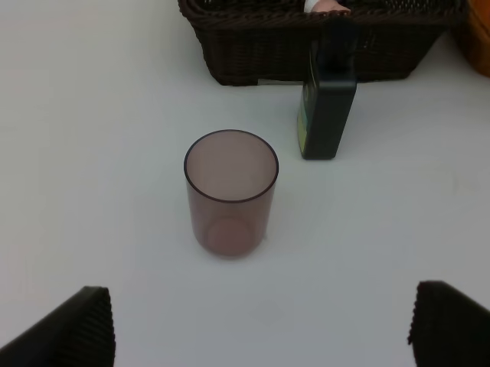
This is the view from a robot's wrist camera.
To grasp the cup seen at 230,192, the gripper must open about 6.6 centimeters.
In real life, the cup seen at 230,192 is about 10.8 centimeters long.
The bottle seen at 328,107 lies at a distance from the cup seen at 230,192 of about 11.3 centimeters.
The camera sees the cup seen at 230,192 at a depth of 41.1 centimeters.
